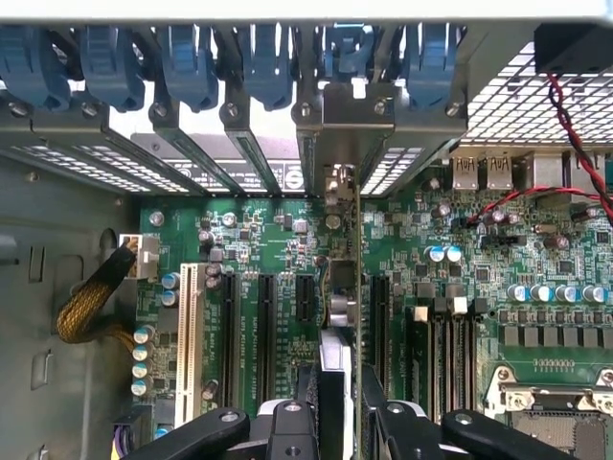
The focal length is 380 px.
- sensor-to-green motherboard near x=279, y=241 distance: 21.3 centimetres.
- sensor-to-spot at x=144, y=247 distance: 19.3 centimetres.
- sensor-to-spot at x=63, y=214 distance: 16.2 centimetres.
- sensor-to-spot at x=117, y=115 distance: 10.9 centimetres.
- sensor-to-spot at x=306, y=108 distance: 10.5 centimetres.
